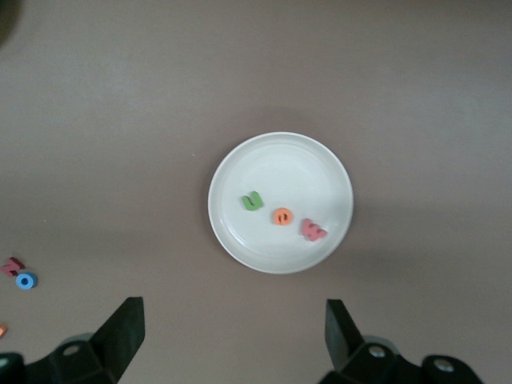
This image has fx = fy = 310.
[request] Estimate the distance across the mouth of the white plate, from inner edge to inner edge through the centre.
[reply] 18.6 cm
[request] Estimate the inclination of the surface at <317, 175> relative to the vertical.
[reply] 79 deg
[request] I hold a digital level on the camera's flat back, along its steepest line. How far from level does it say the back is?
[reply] 10 deg
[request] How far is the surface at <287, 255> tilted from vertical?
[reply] 76 deg
